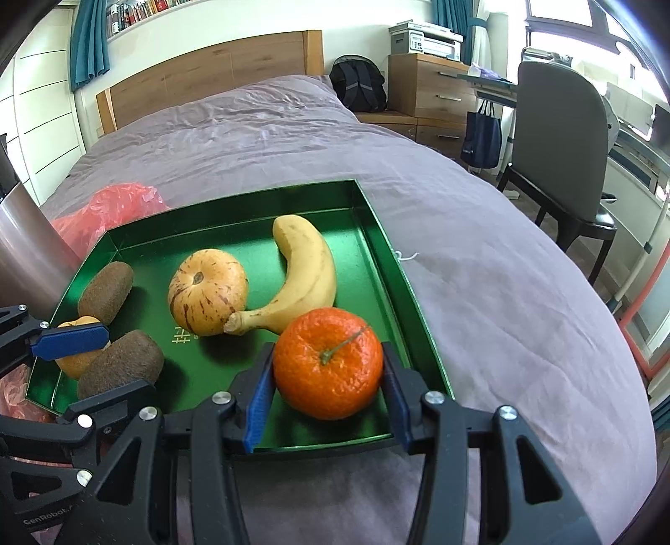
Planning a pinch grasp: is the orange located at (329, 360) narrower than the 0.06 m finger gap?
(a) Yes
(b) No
(a) Yes
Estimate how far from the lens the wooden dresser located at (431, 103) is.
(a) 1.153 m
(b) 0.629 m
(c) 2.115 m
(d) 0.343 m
(a) 1.153 m
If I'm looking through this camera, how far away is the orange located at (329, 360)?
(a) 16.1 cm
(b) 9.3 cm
(b) 9.3 cm
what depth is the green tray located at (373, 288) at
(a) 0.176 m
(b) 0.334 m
(a) 0.176 m
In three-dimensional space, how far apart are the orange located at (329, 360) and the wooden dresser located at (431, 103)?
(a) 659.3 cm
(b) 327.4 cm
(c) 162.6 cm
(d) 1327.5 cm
(c) 162.6 cm
